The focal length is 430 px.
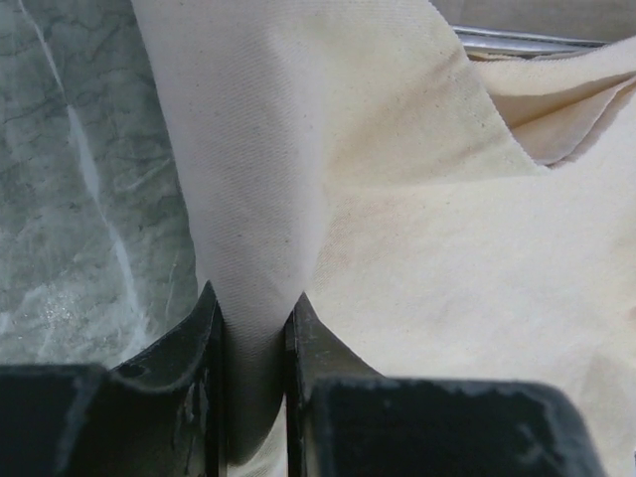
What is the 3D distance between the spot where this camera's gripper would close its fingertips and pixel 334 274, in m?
0.05

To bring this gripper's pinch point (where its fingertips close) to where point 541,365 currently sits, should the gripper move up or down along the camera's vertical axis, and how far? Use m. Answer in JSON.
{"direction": "down", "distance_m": 0.065}

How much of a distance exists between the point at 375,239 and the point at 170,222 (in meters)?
0.09

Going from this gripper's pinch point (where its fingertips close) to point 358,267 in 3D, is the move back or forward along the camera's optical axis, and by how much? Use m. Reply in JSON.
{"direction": "forward", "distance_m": 0.054}

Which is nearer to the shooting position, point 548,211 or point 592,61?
point 592,61

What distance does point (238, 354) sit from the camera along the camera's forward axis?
0.358ft

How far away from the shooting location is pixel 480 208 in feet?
0.72

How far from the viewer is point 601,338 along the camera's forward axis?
31.0 cm

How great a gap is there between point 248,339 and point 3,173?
0.10 m

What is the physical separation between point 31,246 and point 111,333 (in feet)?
0.16

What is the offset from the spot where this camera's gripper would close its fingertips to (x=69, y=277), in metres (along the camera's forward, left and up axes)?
(0.004, 0.074, 0.004)

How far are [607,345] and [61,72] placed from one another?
1.183 ft

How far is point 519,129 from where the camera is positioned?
194mm

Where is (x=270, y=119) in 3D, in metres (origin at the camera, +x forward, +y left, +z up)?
(0.093, 0.010, 0.026)

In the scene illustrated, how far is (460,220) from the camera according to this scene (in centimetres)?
22.0

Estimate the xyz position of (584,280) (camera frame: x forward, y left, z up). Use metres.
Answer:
(0.283, -0.167, -0.027)

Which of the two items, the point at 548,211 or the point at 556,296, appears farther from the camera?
the point at 556,296

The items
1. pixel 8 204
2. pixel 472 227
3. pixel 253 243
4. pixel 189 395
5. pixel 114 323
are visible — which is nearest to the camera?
pixel 189 395

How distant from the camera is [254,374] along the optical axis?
0.11m

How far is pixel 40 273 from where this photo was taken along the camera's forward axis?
5.76 inches

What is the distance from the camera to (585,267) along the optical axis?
27.7 cm

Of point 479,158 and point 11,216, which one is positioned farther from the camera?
point 479,158

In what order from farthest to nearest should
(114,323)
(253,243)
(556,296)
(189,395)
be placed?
(556,296)
(114,323)
(253,243)
(189,395)

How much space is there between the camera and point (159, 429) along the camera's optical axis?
1.95 inches

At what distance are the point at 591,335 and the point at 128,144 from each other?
31.4 cm

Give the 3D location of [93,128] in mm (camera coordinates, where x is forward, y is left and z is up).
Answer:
(141, 77, 38)

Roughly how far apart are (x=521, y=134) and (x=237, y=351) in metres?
0.16
